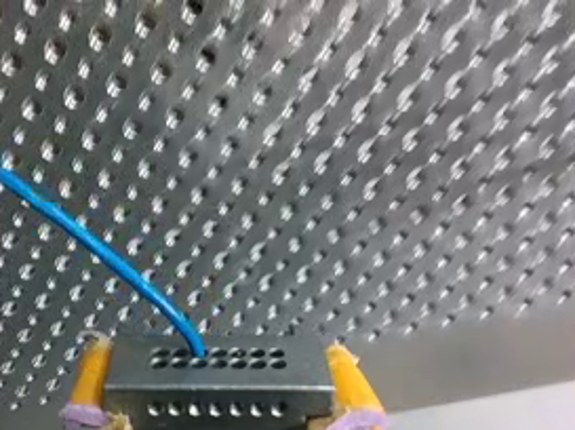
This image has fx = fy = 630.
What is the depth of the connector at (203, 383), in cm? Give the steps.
Actual span: about 4.2 cm
Endpoints: (106, 383), (331, 383)
Span in pixels = 331 - 106 = 225 px
Depth = focal length * actual span / span in pixels = 630 * 4.2 / 225 = 11.8 cm
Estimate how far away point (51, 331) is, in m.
0.358
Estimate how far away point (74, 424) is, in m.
0.120
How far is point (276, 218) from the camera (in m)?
0.313
